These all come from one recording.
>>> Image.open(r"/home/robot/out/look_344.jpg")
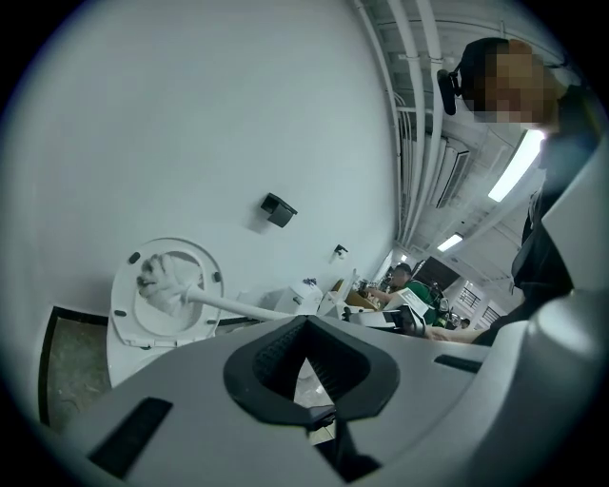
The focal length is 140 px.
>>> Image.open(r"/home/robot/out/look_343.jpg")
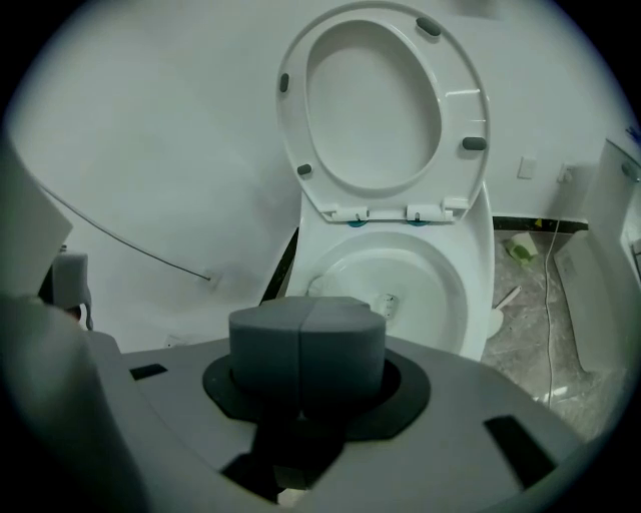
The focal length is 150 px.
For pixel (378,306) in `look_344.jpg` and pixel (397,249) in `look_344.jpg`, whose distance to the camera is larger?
pixel (397,249) in `look_344.jpg`

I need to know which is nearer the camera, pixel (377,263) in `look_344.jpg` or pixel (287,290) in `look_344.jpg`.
pixel (287,290) in `look_344.jpg`

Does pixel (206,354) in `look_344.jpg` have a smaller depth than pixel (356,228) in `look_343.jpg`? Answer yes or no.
yes

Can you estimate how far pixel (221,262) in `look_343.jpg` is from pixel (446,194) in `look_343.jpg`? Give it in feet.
approximately 2.7 ft

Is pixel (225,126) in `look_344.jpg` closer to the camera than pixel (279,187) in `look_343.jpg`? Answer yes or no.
yes

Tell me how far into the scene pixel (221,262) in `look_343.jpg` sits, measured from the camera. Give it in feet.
approximately 2.1 ft

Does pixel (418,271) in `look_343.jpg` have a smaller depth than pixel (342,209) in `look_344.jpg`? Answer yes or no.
yes

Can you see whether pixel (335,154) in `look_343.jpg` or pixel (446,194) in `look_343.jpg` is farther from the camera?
pixel (335,154) in `look_343.jpg`

